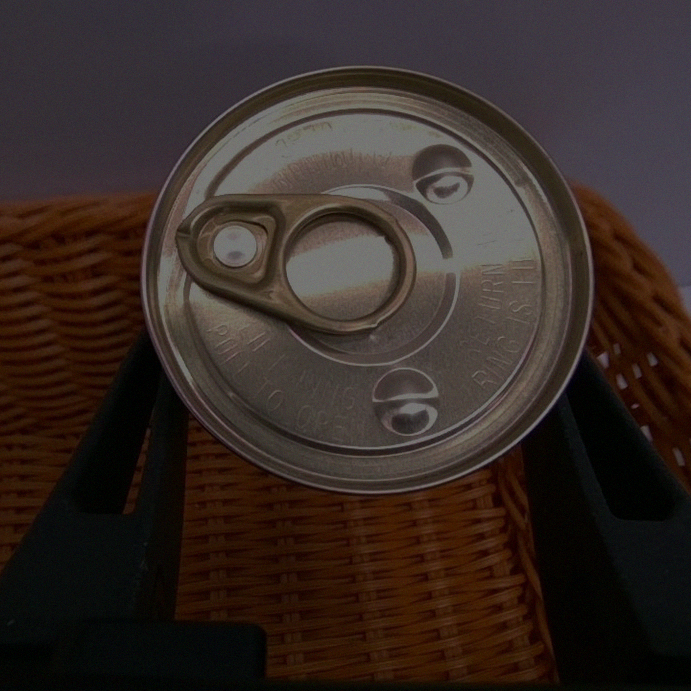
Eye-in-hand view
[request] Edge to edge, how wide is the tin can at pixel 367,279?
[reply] 7.2 centimetres
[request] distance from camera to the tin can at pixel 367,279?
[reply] 10.0 centimetres
